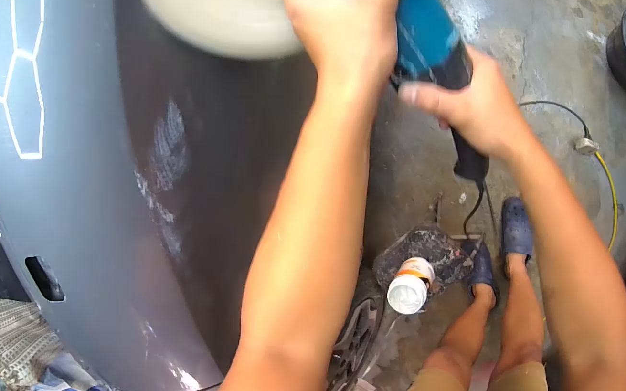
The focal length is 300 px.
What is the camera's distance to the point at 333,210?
21.7 centimetres

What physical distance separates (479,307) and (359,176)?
30.18 inches

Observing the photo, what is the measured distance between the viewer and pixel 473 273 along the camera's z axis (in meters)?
0.845

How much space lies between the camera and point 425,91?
232 millimetres

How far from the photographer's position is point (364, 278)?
3.072 ft

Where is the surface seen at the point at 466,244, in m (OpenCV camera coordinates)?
(0.540, 0.160, 0.922)

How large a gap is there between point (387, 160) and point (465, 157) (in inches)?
26.92

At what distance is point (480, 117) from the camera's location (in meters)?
0.226

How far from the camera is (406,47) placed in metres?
0.212

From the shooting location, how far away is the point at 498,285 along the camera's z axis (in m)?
0.879

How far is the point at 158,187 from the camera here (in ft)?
0.826

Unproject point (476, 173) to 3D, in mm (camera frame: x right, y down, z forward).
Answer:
(216, -33, 347)

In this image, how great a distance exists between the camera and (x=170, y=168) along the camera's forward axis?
0.261 meters

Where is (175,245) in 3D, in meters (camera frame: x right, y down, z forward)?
(-0.143, 0.050, 0.279)
